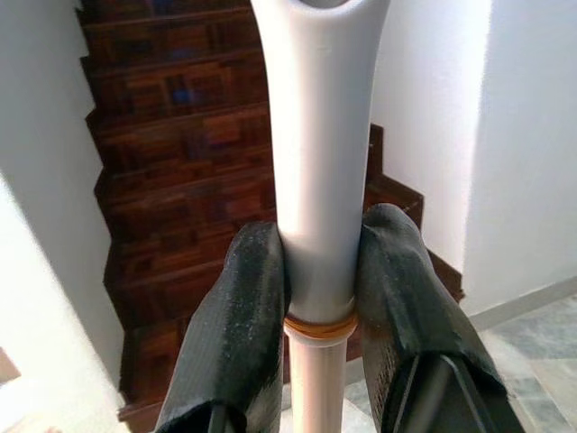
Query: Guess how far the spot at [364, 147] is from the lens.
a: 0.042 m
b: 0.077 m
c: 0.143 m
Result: b
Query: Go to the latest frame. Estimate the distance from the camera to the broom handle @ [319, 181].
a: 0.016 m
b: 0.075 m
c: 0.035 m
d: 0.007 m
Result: b
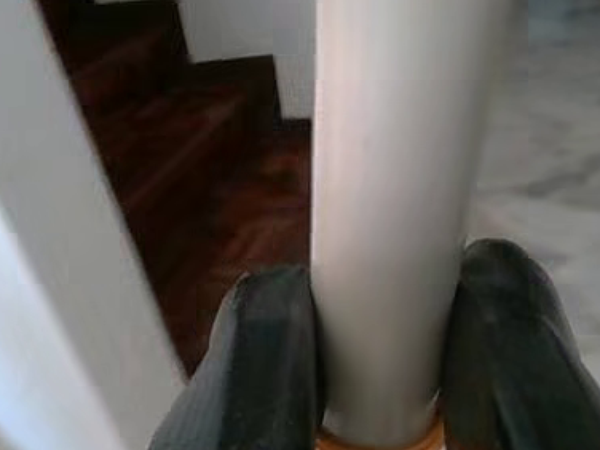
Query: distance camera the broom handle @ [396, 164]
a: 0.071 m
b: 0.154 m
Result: a
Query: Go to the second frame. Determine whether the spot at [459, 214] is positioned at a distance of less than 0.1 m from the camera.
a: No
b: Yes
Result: b
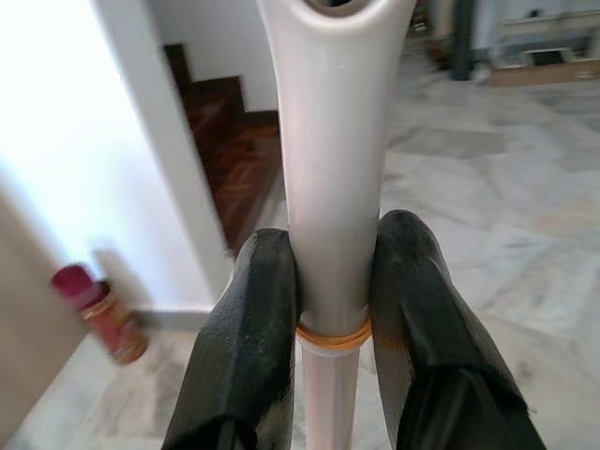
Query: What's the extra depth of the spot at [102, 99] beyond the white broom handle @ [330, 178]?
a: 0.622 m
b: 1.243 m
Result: a
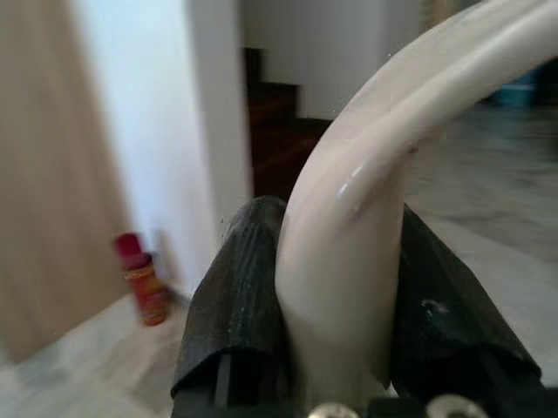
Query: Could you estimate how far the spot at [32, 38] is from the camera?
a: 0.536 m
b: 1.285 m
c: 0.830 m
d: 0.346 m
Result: c
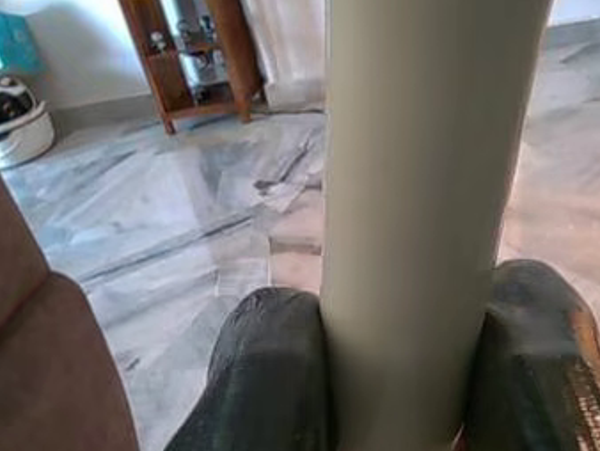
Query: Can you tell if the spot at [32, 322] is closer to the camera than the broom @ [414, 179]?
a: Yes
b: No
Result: b
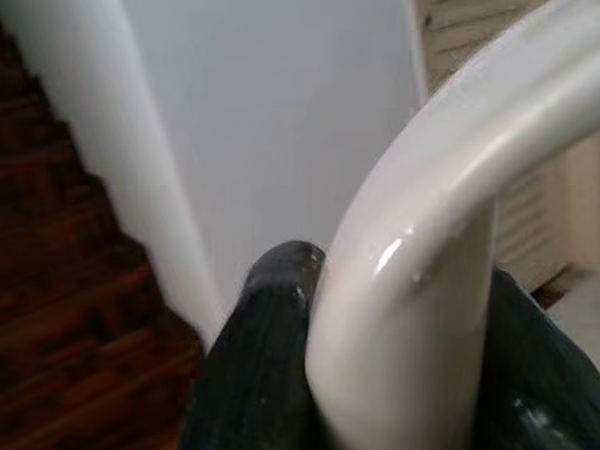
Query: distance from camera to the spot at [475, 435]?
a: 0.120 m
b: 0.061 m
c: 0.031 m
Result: b
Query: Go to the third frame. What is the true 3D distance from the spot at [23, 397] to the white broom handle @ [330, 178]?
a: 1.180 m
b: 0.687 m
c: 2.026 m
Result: a
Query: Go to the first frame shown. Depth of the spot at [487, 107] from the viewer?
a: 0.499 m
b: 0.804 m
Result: b
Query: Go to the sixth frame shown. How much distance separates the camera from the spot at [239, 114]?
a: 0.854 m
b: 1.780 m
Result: a
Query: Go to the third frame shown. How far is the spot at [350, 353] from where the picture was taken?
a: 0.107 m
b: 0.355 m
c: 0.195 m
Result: a
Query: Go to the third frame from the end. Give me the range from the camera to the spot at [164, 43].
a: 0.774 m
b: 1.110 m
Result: a
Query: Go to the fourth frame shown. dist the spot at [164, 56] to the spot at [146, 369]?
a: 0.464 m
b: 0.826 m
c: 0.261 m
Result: b
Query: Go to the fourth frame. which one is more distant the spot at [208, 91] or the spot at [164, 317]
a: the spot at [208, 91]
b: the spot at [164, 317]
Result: b
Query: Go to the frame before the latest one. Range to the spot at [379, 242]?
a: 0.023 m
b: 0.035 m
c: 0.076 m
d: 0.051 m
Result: c
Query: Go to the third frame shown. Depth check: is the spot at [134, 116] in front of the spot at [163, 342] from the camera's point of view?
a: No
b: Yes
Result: b
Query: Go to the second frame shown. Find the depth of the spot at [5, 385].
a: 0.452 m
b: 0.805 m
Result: b
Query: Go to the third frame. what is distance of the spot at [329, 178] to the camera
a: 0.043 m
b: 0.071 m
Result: b
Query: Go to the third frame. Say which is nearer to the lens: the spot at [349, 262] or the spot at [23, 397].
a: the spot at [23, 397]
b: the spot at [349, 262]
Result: b
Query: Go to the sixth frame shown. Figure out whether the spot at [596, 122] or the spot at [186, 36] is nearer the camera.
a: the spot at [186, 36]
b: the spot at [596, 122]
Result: b
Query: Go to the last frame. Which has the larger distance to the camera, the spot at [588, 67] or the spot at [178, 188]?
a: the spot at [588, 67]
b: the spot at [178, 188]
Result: b
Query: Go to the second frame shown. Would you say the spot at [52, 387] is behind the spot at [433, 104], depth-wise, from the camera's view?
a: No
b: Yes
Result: b
